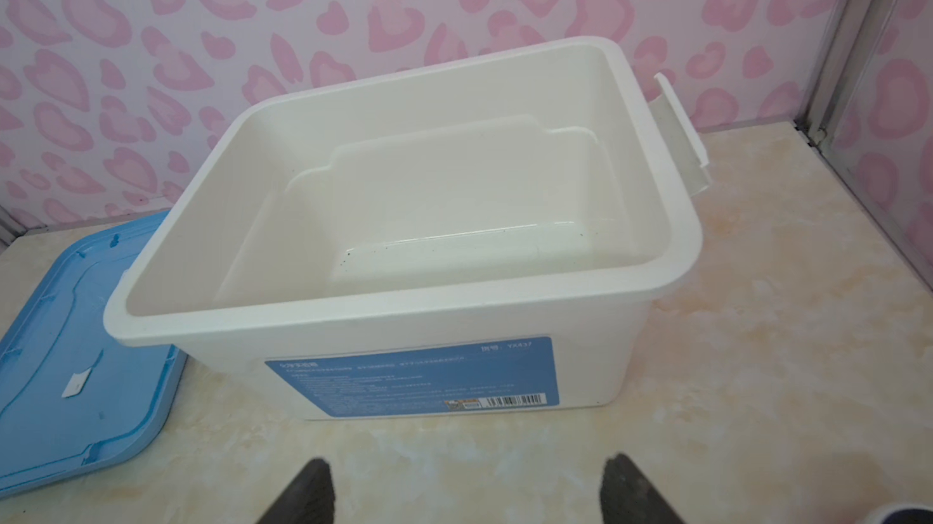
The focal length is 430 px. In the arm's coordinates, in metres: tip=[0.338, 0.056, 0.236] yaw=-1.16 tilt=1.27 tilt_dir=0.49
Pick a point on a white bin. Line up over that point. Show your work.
White bin: at (422, 240)
Spot straight below the gripper: below the image
Error right in the image ≈ -0.092 m
Error up in the image ≈ 0.301 m
Image right, in the arm's axes = (cos(yaw), sin(yaw)) = (cos(-1.16), sin(-1.16)) = (0.399, -0.917)
Image up, in the arm's axes = (-sin(yaw), cos(yaw)) = (0.917, 0.399)
Move = error right · image right + error up · image up = -0.092 · (0.399, -0.917) + 0.301 · (0.917, 0.399) = (0.239, 0.204) m
Goal = tip + move = (0.338, 0.056) + (0.239, 0.204) = (0.577, 0.260) m
Length of the move = √(0.239² + 0.204²) = 0.314 m
Already lined up (within 0.02 m)? 0.314 ≥ 0.02, so no
